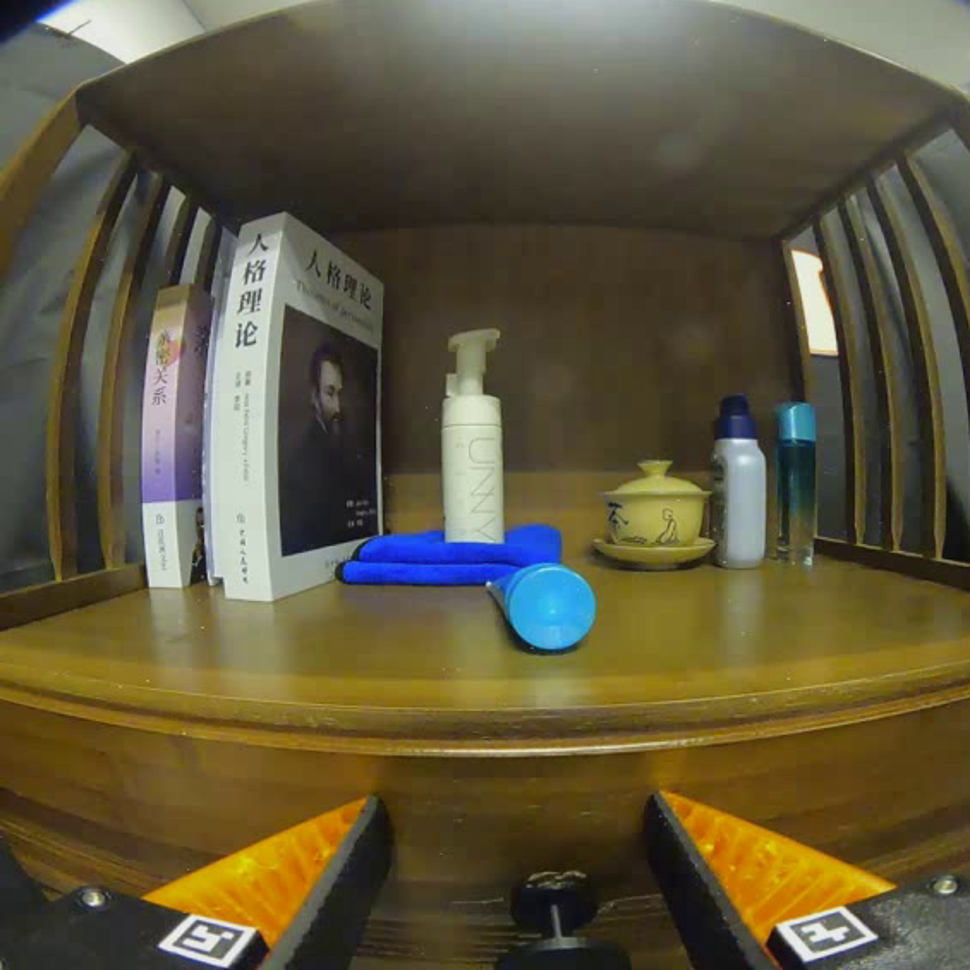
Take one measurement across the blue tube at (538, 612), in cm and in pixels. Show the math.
Real span ≈ 3.4 cm
Edges: (507, 627), (591, 587)
Span in the image = √((591 - 507)² + (627 - 587)²) = 93 px
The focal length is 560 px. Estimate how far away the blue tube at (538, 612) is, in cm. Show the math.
Distance from the camera = focal length · real span / span in the image = 560 · 3.4 / 93 = 20.5 cm
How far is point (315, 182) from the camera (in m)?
0.328
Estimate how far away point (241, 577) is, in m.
0.290
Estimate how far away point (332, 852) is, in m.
0.113
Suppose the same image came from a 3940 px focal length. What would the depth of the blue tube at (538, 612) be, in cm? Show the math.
Distance from the camera = focal length · real span / span in the image = 3940 · 3.4 / 93 = 144.0 cm
